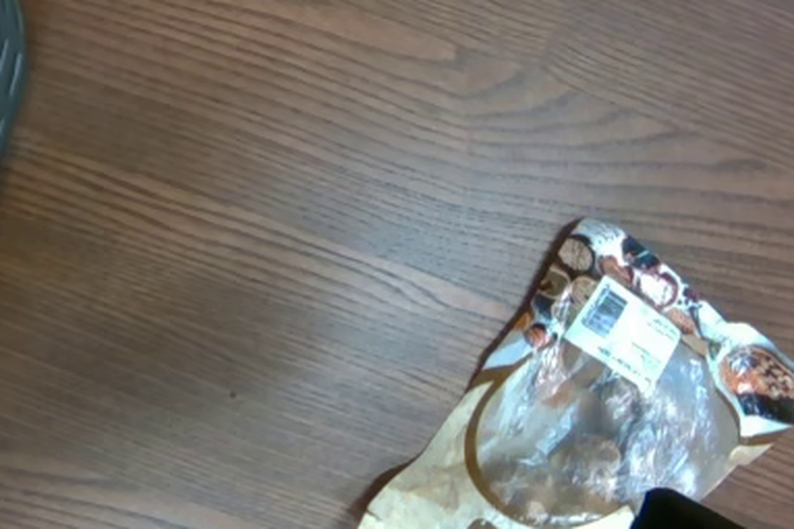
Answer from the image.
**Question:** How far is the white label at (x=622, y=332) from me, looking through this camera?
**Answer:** About 0.346 m from the camera.

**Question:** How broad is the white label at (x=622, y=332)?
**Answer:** I'd say 0.048 m.

